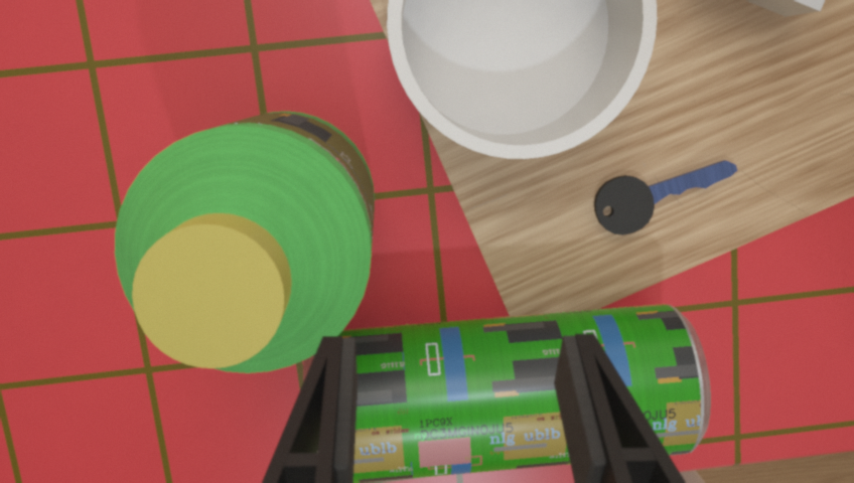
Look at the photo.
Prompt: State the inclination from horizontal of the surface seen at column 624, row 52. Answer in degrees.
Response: 88

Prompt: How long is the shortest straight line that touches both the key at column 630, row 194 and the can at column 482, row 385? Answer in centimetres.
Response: 2.7

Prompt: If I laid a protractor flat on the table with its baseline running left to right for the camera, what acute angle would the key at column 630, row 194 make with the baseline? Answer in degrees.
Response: 10

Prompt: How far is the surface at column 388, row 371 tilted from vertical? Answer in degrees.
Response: 46

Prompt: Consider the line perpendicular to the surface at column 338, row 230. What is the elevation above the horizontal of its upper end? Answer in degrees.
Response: 36

